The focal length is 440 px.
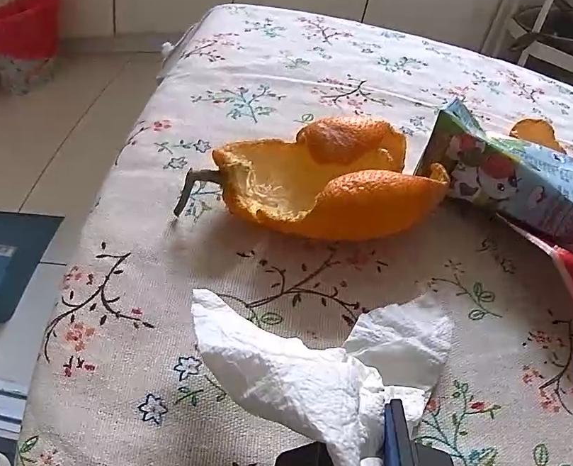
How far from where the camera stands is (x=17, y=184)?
823mm

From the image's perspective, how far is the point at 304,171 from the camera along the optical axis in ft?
0.633

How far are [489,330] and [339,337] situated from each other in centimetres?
6.6

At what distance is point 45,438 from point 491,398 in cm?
15.9

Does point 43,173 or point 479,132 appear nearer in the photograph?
point 479,132

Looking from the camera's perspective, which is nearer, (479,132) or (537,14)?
(479,132)

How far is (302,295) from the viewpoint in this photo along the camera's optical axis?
6.58 inches

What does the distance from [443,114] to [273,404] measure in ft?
0.530

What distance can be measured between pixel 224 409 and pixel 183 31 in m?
1.314

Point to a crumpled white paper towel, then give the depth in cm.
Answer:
[316,367], 10.1 cm

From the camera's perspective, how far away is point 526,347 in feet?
0.525

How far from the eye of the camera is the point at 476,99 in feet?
1.073

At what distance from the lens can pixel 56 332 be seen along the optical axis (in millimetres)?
141

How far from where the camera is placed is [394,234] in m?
0.199

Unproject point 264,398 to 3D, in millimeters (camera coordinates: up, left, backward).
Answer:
(-37, 6, -93)

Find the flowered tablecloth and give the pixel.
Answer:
(133,380)

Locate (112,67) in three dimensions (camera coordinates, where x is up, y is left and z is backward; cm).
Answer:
(51.8, 54.3, -120.1)

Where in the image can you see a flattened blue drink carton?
(543, 181)

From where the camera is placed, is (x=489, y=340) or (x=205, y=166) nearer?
(x=489, y=340)

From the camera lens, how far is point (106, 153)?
2.978 ft

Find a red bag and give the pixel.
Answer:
(20,40)
